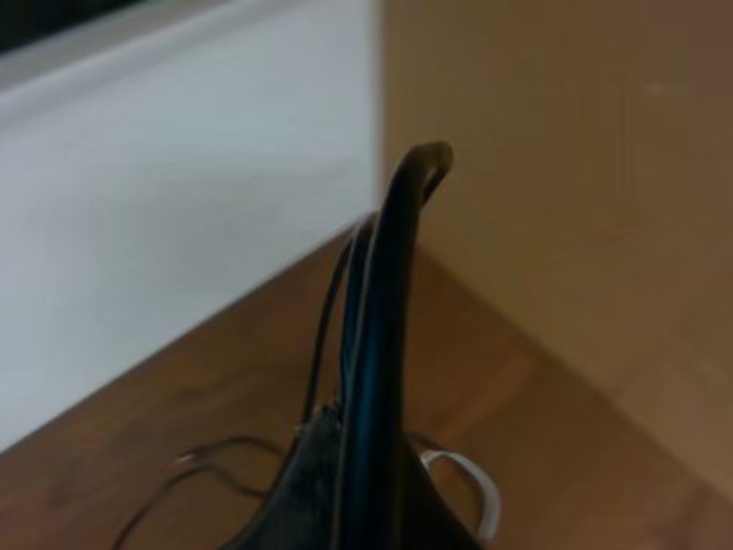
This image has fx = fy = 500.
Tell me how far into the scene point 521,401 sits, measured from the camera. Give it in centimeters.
About 60.5 centimeters.

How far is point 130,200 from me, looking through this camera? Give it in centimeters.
About 48.1 centimeters.

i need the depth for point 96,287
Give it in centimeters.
About 51.7 centimeters.

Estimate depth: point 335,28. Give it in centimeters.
About 52.3 centimeters.

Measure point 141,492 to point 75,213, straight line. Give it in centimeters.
About 31.7 centimeters.

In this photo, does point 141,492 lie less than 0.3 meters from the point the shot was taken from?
Nope.

